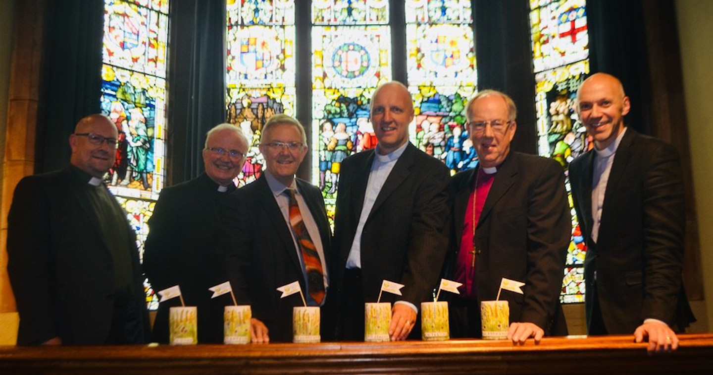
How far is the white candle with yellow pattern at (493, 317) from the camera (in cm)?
249.4
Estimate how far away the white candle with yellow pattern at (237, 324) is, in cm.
254.5
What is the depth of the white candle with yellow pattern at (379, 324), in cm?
255.3
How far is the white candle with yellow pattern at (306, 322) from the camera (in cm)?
255.5
